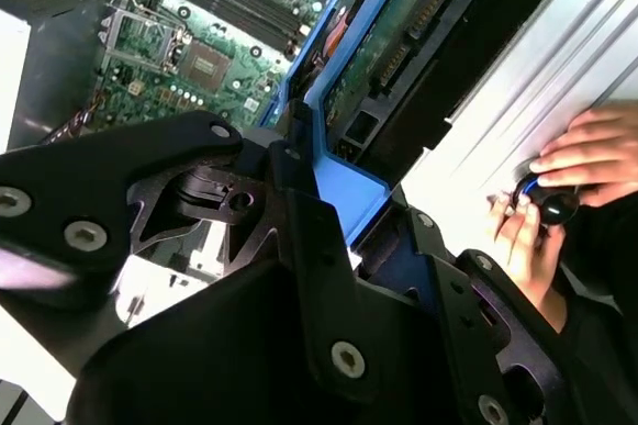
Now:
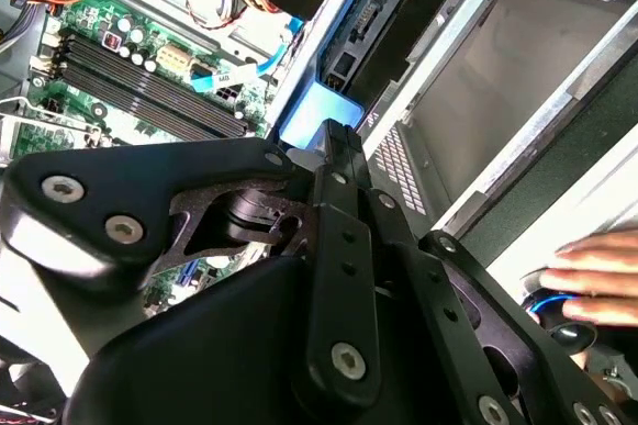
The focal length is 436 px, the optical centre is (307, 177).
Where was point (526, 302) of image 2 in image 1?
[518, 187]
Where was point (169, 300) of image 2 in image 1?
hidden
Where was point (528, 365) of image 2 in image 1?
on the gripper
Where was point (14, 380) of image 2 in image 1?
hidden
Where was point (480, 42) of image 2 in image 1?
out of view
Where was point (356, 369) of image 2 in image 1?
on the gripper
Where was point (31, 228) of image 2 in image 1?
moved
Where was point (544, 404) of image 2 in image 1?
on the gripper
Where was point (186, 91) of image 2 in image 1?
out of view
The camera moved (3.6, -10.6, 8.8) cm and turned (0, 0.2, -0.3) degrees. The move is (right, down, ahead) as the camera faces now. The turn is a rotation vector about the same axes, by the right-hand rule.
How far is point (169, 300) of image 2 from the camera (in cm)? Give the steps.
In image 1: hidden, so can't triangulate
Estimated depth ≈ 40.6 cm
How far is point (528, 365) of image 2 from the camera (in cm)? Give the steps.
In image 1: it moves with the camera, so can't triangulate
Estimated depth ≈ 9.2 cm
